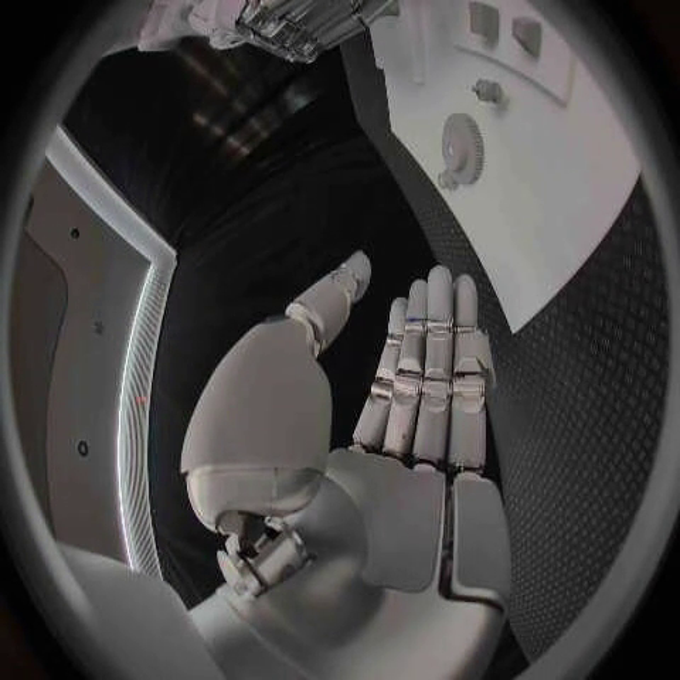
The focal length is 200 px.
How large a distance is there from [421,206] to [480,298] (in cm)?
16.0

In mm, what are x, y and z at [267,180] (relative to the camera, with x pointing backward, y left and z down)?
(-1285, 609, -1031)

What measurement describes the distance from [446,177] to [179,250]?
1.928m

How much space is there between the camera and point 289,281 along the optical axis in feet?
3.936

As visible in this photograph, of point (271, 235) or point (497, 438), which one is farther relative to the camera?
point (271, 235)

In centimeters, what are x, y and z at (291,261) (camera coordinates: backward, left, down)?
(-121.7, 34.3, -42.1)

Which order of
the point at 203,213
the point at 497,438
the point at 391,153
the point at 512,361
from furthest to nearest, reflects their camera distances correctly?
the point at 203,213
the point at 391,153
the point at 497,438
the point at 512,361

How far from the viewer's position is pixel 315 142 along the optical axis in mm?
1212

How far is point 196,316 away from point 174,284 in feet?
1.379

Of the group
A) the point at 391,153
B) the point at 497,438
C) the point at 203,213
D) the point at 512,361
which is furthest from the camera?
the point at 203,213

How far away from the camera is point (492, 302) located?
0.612 ft

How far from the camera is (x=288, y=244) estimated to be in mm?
1229

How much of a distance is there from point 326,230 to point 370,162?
566 millimetres

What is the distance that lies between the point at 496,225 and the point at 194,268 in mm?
1881

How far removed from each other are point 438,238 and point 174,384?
1.890m

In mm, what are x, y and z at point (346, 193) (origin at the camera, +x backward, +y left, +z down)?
(-1198, -25, -819)

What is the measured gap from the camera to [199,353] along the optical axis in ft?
4.157

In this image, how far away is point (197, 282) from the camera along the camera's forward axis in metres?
1.312

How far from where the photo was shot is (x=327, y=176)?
4.026 ft

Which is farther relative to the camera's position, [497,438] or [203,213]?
[203,213]

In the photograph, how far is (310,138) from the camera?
117.4 centimetres

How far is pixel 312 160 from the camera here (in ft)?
4.126
